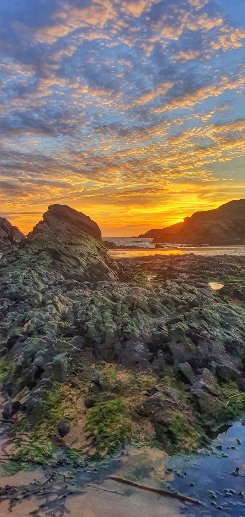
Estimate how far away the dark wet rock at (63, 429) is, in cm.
581.6
